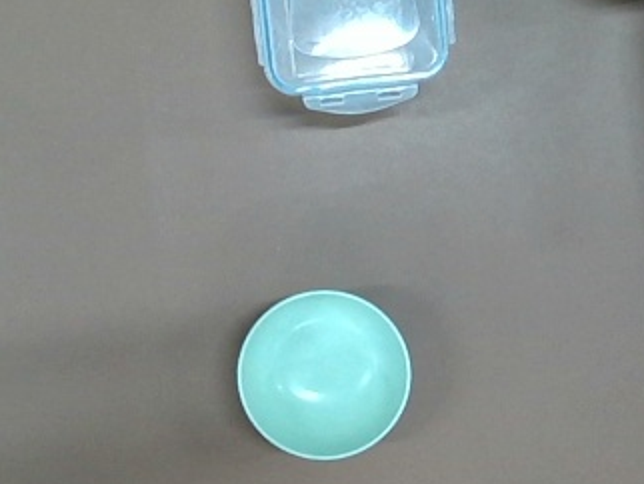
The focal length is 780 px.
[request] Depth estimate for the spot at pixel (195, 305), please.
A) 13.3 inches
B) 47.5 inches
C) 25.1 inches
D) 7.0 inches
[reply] C
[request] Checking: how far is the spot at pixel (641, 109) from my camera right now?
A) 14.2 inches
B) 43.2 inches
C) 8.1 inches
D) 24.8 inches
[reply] D
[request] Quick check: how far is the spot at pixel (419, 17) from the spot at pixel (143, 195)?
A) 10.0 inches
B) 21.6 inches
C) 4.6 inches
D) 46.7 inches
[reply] A
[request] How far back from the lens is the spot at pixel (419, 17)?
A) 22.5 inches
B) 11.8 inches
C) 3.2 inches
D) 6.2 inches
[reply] A
